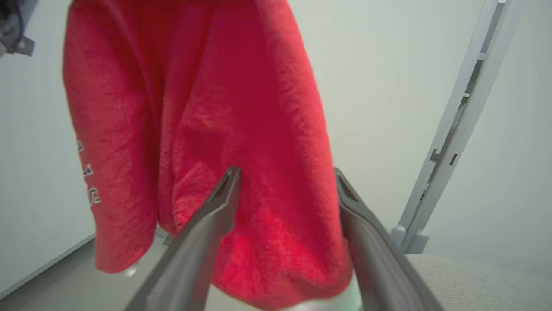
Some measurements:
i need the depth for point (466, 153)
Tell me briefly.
It's about 55.9 cm away.

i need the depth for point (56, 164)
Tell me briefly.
It's about 51.7 cm away.

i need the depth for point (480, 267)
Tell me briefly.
It's about 38.1 cm away.

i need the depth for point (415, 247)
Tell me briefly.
It's about 66.1 cm away.

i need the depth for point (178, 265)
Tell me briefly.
It's about 6.2 cm away.

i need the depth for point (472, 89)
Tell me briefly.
It's about 52.0 cm away.

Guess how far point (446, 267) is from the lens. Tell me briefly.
Somewhere near 37.8 cm.

